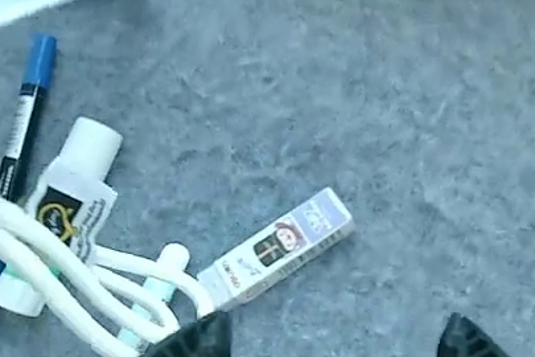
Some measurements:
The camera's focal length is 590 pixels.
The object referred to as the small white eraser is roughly 0.059 metres long.
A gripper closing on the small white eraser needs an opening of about 0.020 metres.
